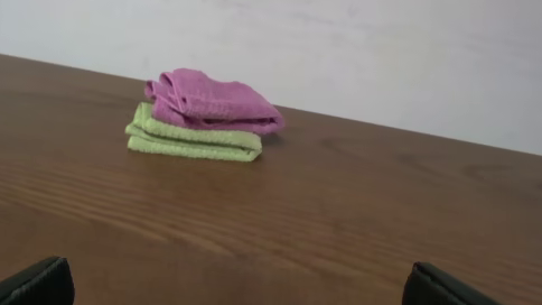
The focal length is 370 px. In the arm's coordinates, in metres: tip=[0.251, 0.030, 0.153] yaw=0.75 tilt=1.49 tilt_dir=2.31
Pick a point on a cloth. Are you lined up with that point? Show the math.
Cloth: at (161, 138)
Where the gripper would land, going straight down: below the picture
Error right in the picture ≈ -0.072 m
Error up in the picture ≈ 0.317 m
Picture right, in the arm's axes = (cos(yaw), sin(yaw)) = (cos(0.75), sin(0.75)) = (0.732, 0.682)
Picture up, in the arm's axes = (-sin(yaw), cos(yaw)) = (-0.682, 0.732)
Move = error right × picture right + error up × picture up = -0.072 × (0.732, 0.682) + 0.317 × (-0.682, 0.732) = (-0.269, 0.183) m
New position = tip + move = (0.251, 0.030) + (-0.269, 0.183) = (-0.018, 0.213) m
Length of the move = √((-0.269)² + 0.183²) = 0.325 m
Lined up (within 0.02 m)? 0.325 ≥ 0.02, so no
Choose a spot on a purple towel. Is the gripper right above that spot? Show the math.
Purple towel: at (199, 103)
Where the gripper would land, going straight down: below the picture
Error right in the picture ≈ -0.031 m
Error up in the picture ≈ 0.324 m
Picture right, in the arm's axes = (cos(yaw), sin(yaw)) = (cos(0.75), sin(0.75)) = (0.732, 0.682)
Picture up, in the arm's axes = (-sin(yaw), cos(yaw)) = (-0.682, 0.732)
Move = error right × picture right + error up × picture up = -0.031 × (0.732, 0.682) + 0.324 × (-0.682, 0.732) = (-0.244, 0.216) m
New position = tip + move = (0.251, 0.030) + (-0.244, 0.216) = (0.007, 0.246) m
Length of the move = √((-0.244)² + 0.216²) = 0.326 m
Lined up (within 0.02 m)? 0.326 ≥ 0.02, so no
